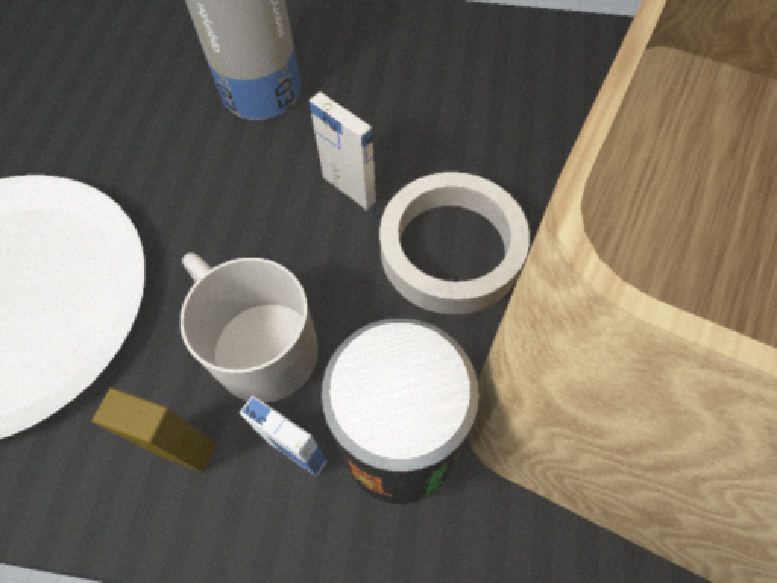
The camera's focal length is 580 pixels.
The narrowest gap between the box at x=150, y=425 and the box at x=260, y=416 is 1.2 inches.
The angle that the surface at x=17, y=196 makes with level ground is 31 degrees.
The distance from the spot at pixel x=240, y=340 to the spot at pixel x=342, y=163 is 5.5 inches.
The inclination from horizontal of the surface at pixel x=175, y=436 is 90 degrees.
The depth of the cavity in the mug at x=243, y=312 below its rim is 2.3 inches.
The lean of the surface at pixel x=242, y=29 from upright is 0 degrees.
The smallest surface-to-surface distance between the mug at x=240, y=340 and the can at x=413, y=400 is 1.5 inches.
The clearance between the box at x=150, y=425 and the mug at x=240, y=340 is 1.2 inches.
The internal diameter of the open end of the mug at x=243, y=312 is 2.6 inches.
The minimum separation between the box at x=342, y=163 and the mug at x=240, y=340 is 3.6 inches.
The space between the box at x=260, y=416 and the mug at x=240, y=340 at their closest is 0.6 inches.
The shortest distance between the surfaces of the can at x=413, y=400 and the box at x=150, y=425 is 3.1 inches.
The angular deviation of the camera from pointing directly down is 26 degrees.
